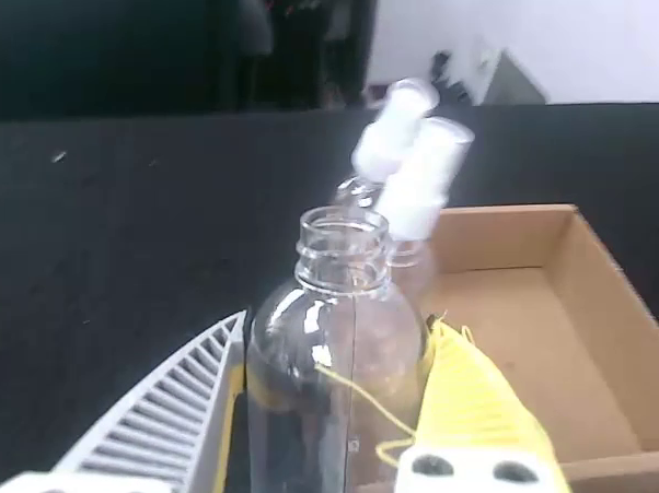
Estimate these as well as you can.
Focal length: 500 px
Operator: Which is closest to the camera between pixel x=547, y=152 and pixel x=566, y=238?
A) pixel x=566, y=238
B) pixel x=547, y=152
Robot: A
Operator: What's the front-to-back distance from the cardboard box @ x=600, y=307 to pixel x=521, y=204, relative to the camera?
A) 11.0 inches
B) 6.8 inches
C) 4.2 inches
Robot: C
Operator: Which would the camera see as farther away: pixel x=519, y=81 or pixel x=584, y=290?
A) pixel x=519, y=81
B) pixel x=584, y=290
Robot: A
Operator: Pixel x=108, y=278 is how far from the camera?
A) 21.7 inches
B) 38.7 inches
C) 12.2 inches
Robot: C
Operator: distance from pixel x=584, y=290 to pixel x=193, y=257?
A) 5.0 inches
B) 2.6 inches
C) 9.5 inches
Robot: C
